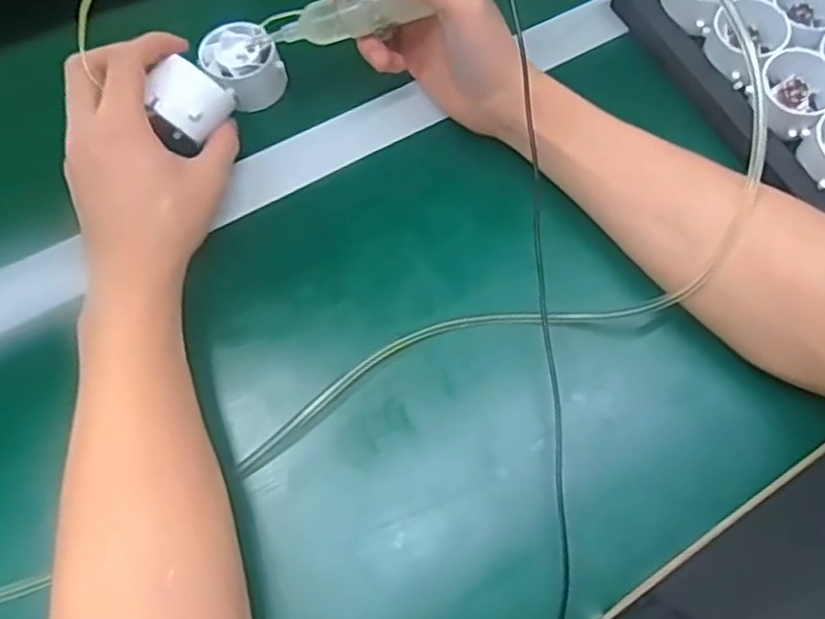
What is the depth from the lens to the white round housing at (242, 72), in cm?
47.6
